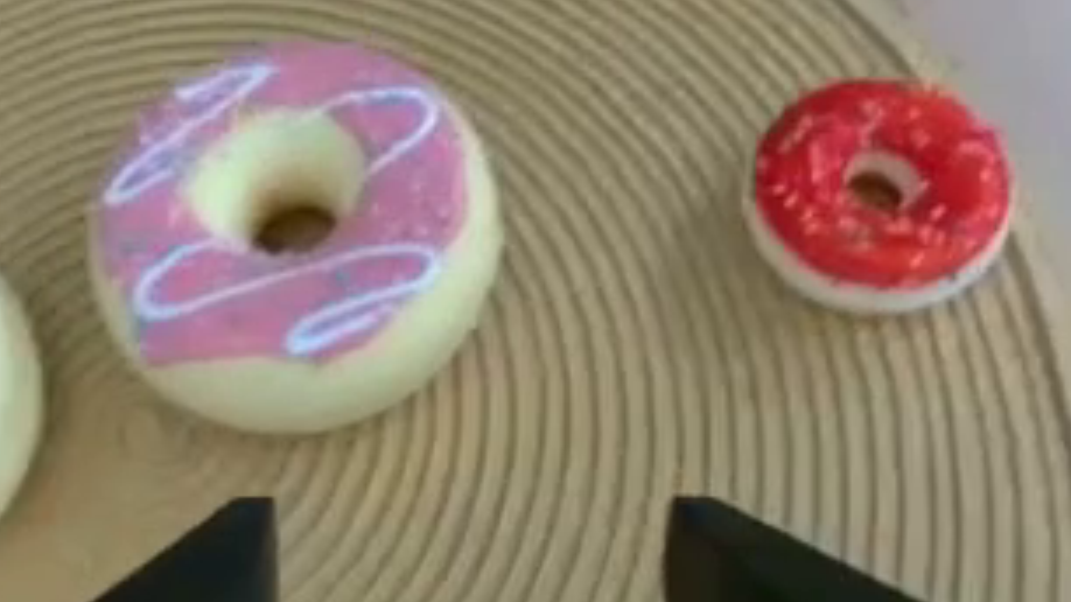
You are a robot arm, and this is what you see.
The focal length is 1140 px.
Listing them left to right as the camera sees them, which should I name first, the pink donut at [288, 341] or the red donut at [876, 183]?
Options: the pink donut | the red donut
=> the pink donut
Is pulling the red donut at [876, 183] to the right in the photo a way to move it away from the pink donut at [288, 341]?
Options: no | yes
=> yes
